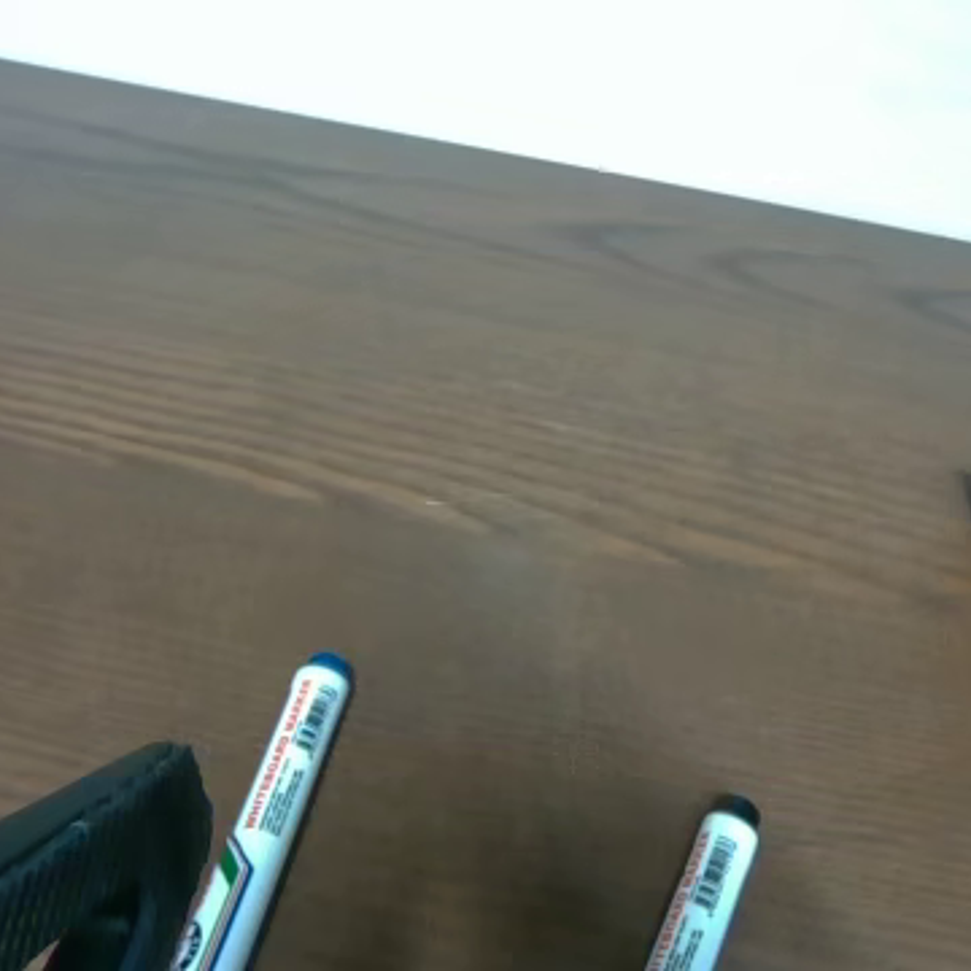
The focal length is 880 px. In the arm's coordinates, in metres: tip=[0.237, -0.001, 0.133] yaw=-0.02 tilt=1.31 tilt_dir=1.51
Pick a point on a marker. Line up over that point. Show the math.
Marker: at (241, 904)
Spot straight below the gripper: below the picture
Offset right in the picture ≈ -0.065 m
Offset up in the picture ≈ 0.040 m
Picture right, in the arm's axes = (cos(yaw), sin(yaw)) = (cos(-0.02), sin(-0.02)) = (1.000, -0.020)
Picture up, in the arm's axes = (-sin(yaw), cos(yaw)) = (0.020, 1.000)
Move = offset right * picture right + offset up * picture up = -0.065 * (1.000, -0.020) + 0.040 * (0.020, 1.000) = (-0.064, 0.041) m
Goal = tip + move = (0.237, -0.001) + (-0.064, 0.041) = (0.173, 0.040) m
Length of the move = sqrt((-0.064)^2 + 0.041^2) = 0.076 m
Lined up to begin with (within 0.02 m)? 0.076 >= 0.02, so no
